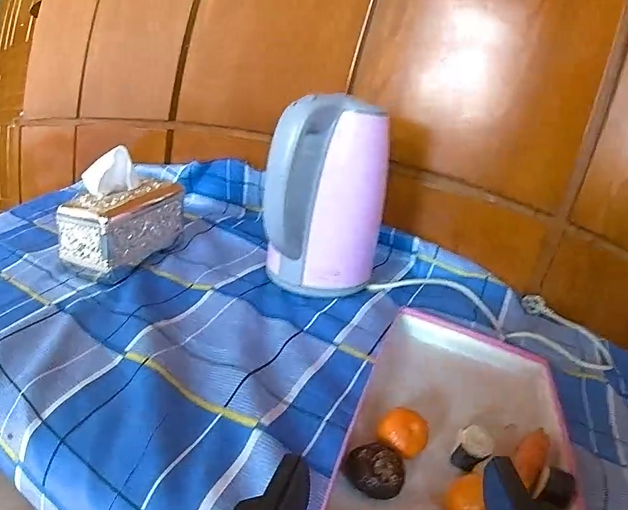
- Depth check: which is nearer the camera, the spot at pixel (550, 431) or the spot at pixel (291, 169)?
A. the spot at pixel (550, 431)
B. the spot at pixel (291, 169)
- A.
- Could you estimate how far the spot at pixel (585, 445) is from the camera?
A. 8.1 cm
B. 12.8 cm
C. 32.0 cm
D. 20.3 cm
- C.
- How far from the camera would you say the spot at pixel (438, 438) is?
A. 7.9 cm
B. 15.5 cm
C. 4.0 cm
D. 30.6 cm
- D.
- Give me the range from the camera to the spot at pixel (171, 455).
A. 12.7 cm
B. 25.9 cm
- B.
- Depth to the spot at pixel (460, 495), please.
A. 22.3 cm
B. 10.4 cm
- A.
